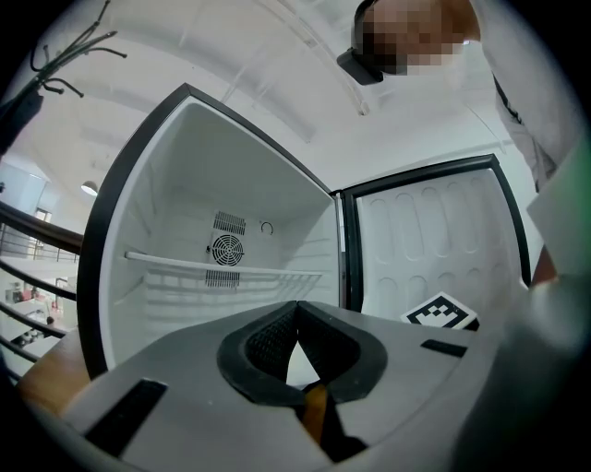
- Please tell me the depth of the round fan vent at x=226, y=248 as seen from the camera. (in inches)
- Depth: 13.2 in.
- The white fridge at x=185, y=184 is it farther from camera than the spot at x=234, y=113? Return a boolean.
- true
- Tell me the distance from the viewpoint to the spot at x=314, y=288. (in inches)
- About 14.0 in from the camera.
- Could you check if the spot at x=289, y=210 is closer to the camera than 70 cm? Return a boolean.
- true
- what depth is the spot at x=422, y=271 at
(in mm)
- The camera is 211 mm from the spot at x=422, y=271.
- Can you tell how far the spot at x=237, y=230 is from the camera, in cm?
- Roughly 36.7 cm.
